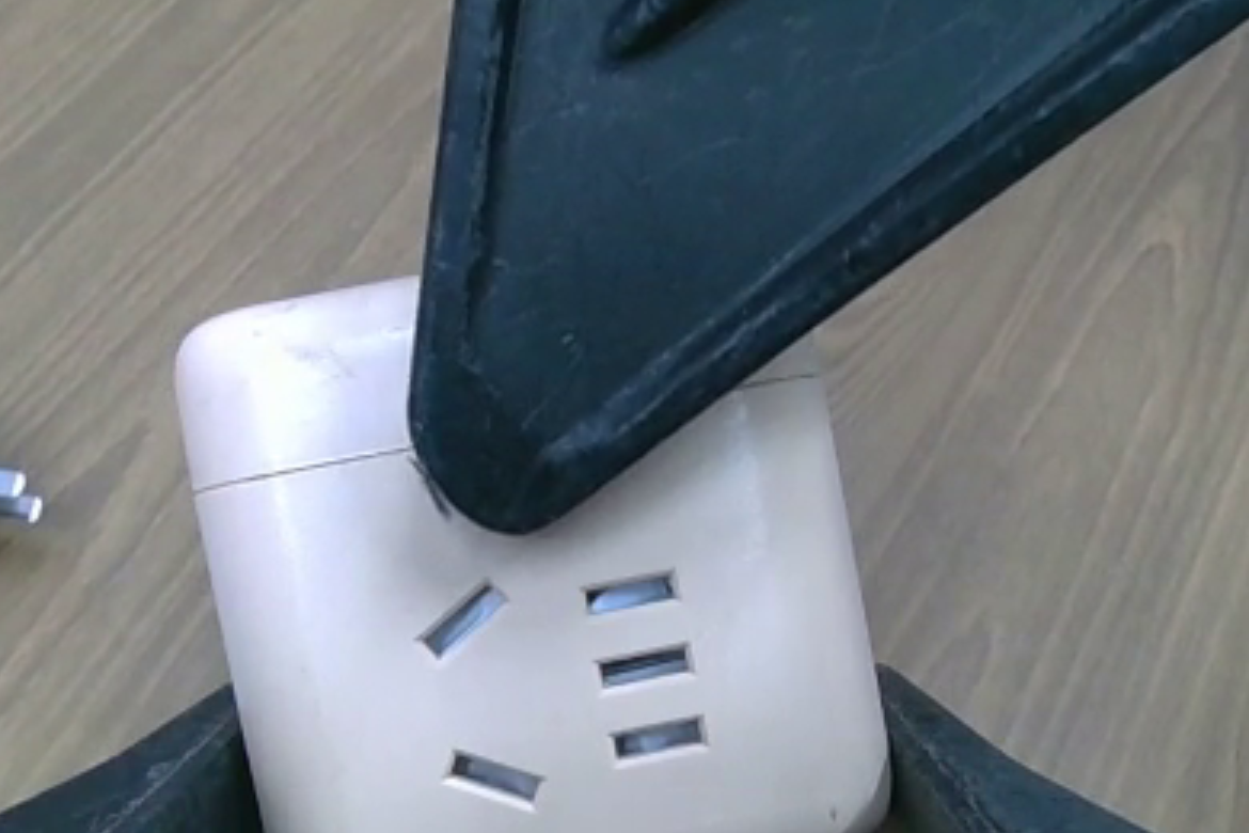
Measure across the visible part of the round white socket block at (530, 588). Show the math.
Physical size: about 5.4 cm
Edges: (226, 646), (846, 529)
Apparent size = sqrt((846 - 226)^2 + (646 - 529)^2) = 631 px
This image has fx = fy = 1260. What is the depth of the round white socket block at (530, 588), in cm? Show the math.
Distance from the camera = focal length * physical size / apparent size = 1260 * 5.4 / 631 = 10.8 cm
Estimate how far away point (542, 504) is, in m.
0.092
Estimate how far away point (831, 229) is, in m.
0.084
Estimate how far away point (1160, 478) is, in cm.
35.5
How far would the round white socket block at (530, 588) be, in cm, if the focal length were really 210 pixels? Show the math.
Distance from the camera = focal length * physical size / apparent size = 210 * 5.4 / 631 = 1.8 cm
